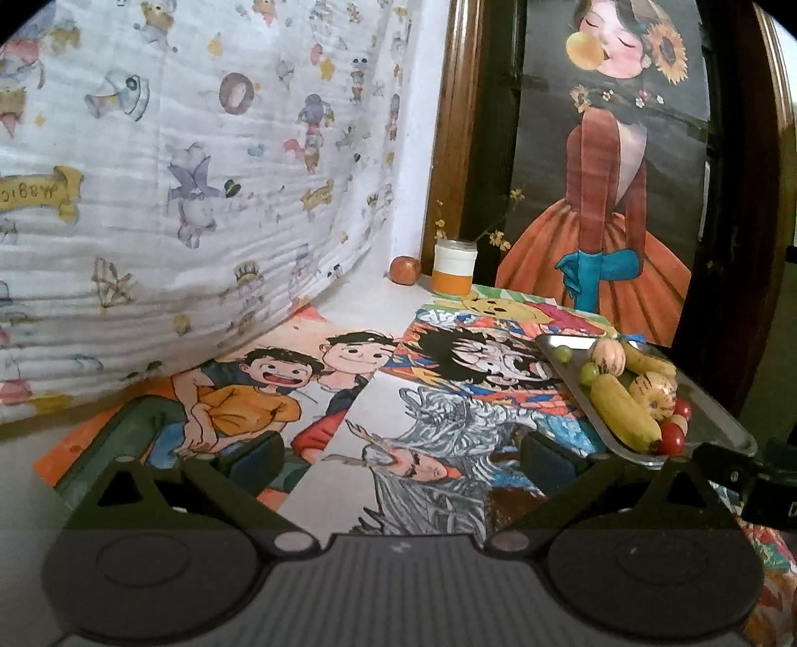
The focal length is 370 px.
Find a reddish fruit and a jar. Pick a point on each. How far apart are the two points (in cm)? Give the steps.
Reddish fruit: pixel (404, 269), depth ≈ 74.6 cm
Jar: pixel (455, 267), depth ≈ 69.4 cm
Gap across the image ≈ 9.7 cm
Depth gap = 74.6 − 69.4 = 5.2 cm
Total distance = √(gap across the image² + depth gap²) = √(9.7² + 5.2²) = 11.0 cm
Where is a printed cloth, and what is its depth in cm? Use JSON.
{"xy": [175, 174], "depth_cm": 19.3}
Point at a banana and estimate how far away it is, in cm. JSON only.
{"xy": [622, 413], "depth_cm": 28.0}
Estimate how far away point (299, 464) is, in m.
0.216
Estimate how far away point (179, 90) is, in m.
0.166
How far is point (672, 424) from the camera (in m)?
0.256
